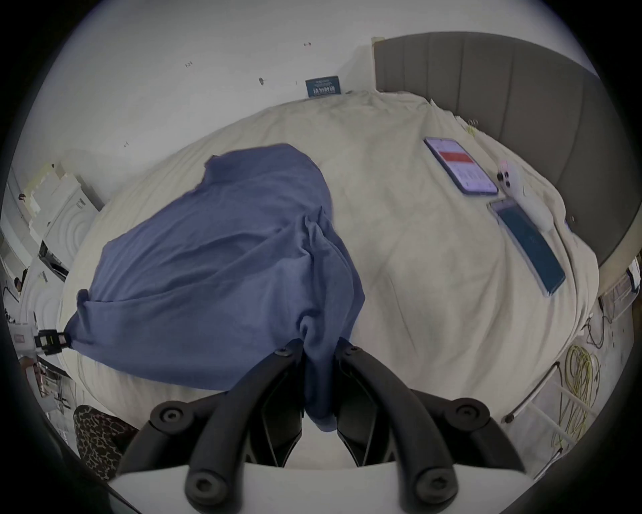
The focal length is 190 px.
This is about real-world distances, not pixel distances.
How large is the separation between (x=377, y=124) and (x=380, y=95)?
35.9cm

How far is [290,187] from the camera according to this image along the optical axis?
243 mm

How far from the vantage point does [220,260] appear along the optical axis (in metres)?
0.202

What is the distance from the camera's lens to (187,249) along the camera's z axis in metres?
0.219

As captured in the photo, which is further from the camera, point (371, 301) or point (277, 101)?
point (277, 101)

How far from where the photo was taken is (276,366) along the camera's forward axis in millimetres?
73

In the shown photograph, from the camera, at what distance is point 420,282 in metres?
0.155

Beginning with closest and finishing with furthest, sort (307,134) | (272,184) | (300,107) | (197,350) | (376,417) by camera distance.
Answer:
1. (376,417)
2. (197,350)
3. (272,184)
4. (307,134)
5. (300,107)

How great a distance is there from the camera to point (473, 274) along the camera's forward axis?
147mm

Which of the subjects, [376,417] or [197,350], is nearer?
[376,417]

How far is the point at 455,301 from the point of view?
0.454ft

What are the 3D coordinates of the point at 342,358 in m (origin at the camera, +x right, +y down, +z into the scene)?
(0.010, 0.045, 0.077)

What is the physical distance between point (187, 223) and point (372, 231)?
28.6 cm

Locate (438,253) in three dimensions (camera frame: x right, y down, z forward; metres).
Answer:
(0.117, -0.004, 0.167)

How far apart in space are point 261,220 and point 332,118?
0.385m

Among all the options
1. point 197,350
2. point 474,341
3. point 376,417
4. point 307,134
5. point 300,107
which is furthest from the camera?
point 300,107

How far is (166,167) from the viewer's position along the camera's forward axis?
1.865ft

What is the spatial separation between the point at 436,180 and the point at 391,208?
0.099m

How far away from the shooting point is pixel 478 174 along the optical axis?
0.709ft

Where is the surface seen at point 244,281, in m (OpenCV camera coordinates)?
(-0.078, 0.024, 0.181)

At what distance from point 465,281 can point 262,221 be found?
0.231 m

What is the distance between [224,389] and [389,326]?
0.519 feet
